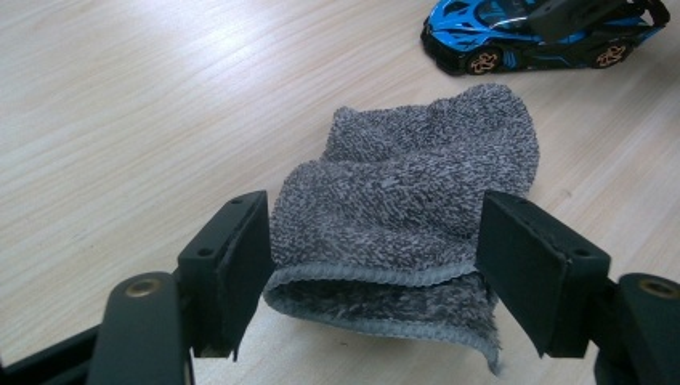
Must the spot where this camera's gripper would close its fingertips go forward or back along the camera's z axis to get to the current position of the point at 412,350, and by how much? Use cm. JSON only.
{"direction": "forward", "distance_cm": 4.2}

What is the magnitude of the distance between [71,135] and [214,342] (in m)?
0.208

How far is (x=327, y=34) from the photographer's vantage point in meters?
0.260

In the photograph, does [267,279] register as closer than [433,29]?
Yes

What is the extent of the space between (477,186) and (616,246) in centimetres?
10.6

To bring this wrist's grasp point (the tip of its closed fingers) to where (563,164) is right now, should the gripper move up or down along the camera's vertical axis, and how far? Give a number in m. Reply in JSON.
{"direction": "up", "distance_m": 0.024}

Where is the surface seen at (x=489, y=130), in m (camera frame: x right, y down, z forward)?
(0.075, -0.031, 0.173)

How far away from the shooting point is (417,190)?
0.139 meters

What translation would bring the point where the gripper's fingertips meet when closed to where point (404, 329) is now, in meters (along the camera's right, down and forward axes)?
(0.013, 0.040, 0.008)

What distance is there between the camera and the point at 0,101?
221 mm

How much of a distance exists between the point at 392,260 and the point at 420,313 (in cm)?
2.1

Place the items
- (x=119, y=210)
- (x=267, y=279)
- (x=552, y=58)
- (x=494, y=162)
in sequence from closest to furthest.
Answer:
1. (x=267, y=279)
2. (x=494, y=162)
3. (x=119, y=210)
4. (x=552, y=58)

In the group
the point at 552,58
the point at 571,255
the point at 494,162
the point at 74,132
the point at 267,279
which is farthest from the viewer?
the point at 552,58

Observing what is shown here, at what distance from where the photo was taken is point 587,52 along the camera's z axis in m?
0.233

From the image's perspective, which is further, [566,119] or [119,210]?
[566,119]

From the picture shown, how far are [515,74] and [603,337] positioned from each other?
223 mm

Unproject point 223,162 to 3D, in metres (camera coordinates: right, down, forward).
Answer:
(-0.068, -0.018, 0.203)

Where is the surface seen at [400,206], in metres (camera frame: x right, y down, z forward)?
(0.024, 0.005, 0.139)

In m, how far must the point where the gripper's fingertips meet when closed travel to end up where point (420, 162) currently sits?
0.043

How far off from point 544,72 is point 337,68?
14.6 centimetres

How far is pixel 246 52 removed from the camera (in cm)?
24.9

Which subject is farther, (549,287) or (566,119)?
(566,119)

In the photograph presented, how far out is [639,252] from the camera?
179mm

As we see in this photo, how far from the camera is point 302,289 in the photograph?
12.7 centimetres

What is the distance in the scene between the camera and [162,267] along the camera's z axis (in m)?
0.172

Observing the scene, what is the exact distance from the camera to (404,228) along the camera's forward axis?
14.0 cm

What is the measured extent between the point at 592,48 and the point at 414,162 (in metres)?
0.183
